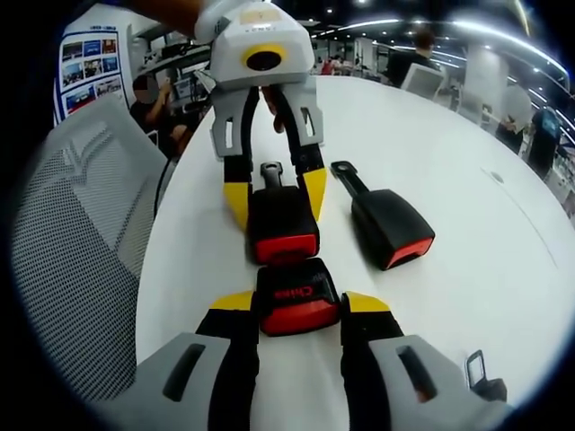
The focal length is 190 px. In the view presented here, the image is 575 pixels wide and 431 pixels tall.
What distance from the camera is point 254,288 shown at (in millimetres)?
132

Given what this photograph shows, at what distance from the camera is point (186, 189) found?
0.230 meters

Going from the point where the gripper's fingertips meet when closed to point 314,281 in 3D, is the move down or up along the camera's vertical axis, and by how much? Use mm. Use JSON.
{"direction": "up", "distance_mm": 19}

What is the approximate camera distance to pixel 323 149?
0.278 meters

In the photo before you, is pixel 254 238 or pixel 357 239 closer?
pixel 254 238

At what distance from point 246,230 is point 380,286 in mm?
122

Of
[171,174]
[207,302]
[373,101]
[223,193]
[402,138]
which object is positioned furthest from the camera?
[373,101]

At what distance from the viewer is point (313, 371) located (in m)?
0.087

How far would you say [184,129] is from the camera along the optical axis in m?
1.267

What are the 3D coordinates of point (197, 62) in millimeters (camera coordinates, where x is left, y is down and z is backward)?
(1492, -2334, -1961)

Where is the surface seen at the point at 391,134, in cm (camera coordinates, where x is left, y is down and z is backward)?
(-19.8, -15.9, -32.6)

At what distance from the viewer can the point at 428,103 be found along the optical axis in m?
0.688

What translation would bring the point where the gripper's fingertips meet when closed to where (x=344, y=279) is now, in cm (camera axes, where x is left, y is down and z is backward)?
(-3.4, -1.1, -0.8)

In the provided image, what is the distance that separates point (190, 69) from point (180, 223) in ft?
10.415

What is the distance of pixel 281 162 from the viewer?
10.17 inches

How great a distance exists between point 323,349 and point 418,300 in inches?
3.15

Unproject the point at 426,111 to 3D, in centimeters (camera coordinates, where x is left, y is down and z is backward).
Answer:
(-52.0, -39.5, -52.9)

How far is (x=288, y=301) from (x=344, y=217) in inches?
4.06

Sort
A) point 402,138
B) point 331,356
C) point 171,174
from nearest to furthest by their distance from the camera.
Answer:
point 331,356 → point 171,174 → point 402,138

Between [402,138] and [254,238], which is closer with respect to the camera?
[254,238]

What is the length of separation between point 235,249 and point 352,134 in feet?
0.949

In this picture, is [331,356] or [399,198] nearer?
[331,356]

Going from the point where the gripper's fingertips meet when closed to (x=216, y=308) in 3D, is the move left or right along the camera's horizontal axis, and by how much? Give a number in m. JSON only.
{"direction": "left", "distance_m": 0.044}

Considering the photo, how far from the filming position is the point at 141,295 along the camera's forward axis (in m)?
0.122

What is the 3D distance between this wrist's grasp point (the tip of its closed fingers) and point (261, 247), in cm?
4.6

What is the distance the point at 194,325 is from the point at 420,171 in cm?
32.1

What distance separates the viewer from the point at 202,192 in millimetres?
223
